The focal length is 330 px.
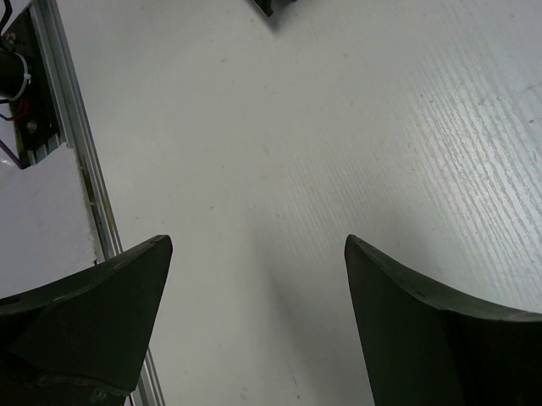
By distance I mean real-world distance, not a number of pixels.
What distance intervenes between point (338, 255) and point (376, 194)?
5.6 centimetres

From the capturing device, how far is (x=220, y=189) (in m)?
0.32

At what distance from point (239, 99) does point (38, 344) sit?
280 millimetres

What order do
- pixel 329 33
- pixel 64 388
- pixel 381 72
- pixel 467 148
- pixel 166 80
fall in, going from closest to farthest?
pixel 64 388 → pixel 467 148 → pixel 381 72 → pixel 329 33 → pixel 166 80

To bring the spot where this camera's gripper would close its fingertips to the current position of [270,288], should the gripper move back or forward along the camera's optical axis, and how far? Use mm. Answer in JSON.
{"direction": "forward", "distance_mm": 142}

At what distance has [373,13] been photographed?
0.850 ft

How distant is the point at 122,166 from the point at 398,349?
370mm

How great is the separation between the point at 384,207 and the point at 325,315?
0.323ft

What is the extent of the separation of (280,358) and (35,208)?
399 millimetres

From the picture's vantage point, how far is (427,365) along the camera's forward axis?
73mm

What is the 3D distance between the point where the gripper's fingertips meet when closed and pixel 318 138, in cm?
15.4

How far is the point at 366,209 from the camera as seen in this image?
25.7cm

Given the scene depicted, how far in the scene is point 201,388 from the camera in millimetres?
322

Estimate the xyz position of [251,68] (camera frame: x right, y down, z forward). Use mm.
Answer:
(-19, -130, 309)

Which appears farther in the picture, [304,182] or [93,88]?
[93,88]

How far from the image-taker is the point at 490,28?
223 mm

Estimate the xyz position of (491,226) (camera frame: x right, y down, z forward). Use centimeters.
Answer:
(14.7, 1.2, 21.9)

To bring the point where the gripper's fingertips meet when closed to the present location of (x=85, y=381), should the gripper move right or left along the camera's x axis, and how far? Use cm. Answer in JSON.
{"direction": "left", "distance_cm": 4.1}

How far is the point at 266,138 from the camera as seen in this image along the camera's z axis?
299 mm

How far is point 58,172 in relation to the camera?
435 mm

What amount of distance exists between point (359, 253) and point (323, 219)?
0.475 ft

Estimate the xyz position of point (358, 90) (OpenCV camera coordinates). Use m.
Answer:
(0.069, -0.094, 0.263)

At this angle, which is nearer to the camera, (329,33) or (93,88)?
(329,33)

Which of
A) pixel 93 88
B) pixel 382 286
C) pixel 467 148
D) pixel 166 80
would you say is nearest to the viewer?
pixel 382 286

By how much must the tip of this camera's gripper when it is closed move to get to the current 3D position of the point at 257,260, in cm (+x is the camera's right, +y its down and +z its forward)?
(-0.6, 3.1, 14.9)

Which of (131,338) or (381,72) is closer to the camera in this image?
(131,338)

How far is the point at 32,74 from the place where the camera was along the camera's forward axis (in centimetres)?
46.0
